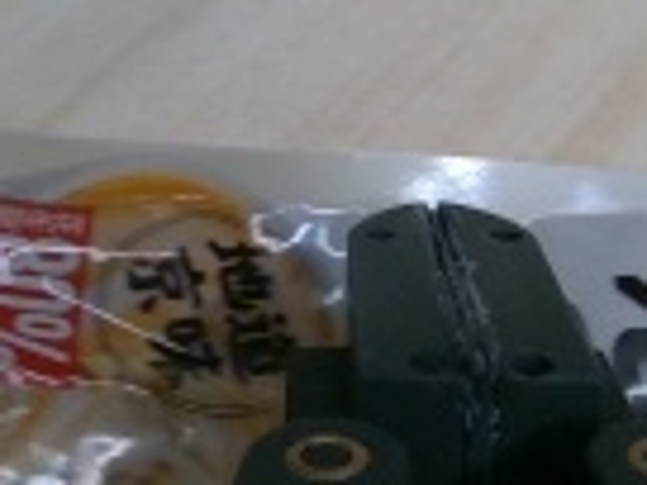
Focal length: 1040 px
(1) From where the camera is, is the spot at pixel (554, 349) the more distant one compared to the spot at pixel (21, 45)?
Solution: Nope.
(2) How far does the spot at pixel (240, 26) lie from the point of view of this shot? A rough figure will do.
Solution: 13 cm.
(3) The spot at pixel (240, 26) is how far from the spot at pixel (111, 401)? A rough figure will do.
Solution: 6 cm.
